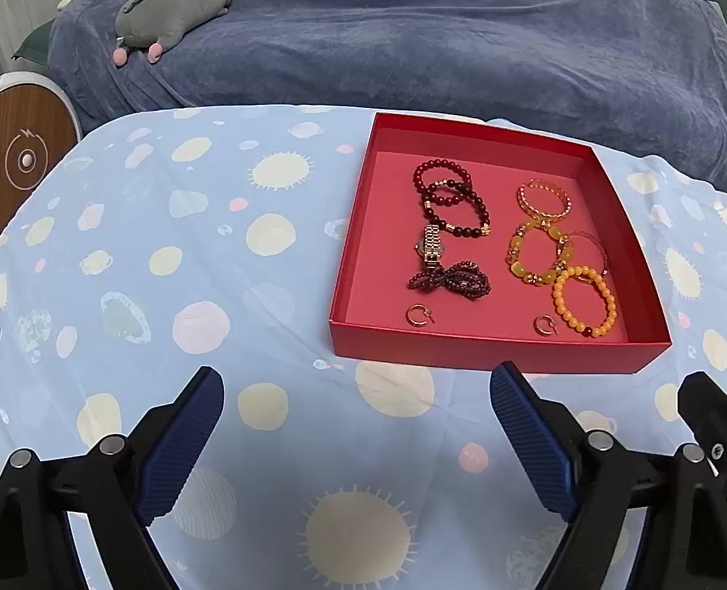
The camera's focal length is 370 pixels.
At which pixel can you see the red tray, and how far away, in inches? -> (x=497, y=350), 8.4 in
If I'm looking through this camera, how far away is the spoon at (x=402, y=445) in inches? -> not in the image
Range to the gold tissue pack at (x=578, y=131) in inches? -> no gold tissue pack in view
